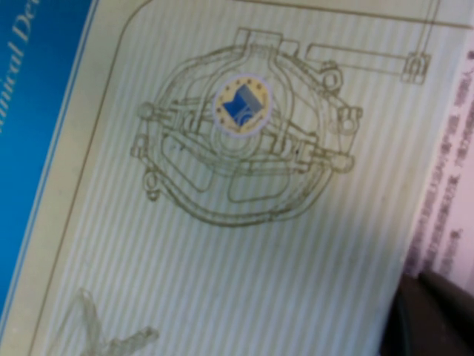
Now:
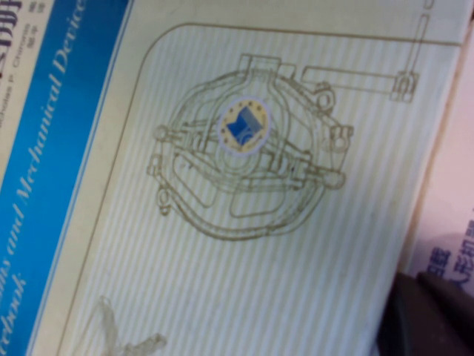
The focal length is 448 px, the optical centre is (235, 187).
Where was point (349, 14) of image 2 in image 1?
out of view
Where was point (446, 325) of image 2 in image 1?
on the gripper
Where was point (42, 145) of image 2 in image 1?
out of view
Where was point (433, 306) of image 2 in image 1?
on the gripper
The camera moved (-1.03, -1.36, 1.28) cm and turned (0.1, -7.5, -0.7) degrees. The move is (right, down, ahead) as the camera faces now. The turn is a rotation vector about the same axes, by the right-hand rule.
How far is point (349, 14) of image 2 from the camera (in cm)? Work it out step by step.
In image 1: out of view, so can't triangulate
Depth by eye ≈ 13.6 cm
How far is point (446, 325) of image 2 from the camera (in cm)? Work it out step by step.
In image 1: it moves with the camera, so can't triangulate
Depth by eye ≈ 8.9 cm
